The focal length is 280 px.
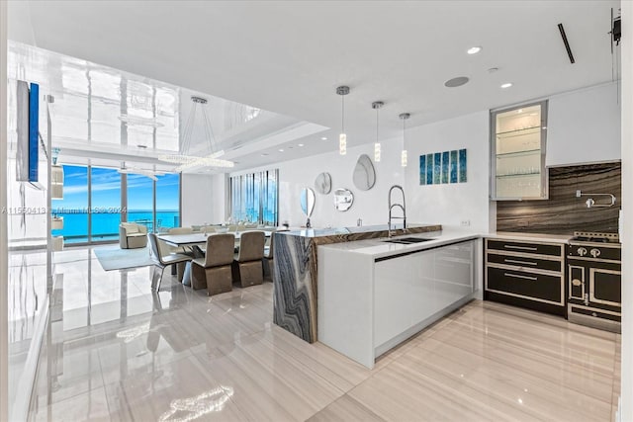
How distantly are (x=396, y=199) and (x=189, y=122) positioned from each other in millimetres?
4298

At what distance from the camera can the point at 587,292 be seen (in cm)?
295

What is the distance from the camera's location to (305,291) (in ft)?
8.87

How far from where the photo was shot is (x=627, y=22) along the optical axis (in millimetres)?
861

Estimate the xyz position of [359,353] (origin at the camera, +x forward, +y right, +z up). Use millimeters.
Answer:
(2312, 358, -1184)

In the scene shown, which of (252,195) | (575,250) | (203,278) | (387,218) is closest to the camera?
(575,250)

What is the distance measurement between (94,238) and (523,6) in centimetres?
1351

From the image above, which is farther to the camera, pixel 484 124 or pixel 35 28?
pixel 484 124

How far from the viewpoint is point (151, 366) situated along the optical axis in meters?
2.27

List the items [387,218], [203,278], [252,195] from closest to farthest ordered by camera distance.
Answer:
[203,278] < [387,218] < [252,195]

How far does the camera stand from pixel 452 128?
421 centimetres

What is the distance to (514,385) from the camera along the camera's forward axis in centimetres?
202

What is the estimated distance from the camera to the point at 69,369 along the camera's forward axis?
7.35ft

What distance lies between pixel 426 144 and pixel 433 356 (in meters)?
3.25

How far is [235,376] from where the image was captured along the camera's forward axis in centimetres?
214

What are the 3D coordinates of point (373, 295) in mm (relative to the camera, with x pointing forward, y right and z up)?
(2238, 457, -676)

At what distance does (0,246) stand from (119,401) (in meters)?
1.40

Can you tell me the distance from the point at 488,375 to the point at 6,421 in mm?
2732

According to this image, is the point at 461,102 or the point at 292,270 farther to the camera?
the point at 461,102

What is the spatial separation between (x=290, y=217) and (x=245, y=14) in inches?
257

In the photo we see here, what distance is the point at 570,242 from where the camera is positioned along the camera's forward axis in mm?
3055

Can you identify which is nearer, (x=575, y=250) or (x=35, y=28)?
(x=35, y=28)

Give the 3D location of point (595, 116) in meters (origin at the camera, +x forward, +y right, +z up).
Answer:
(3.10, 3.11, 1.06)
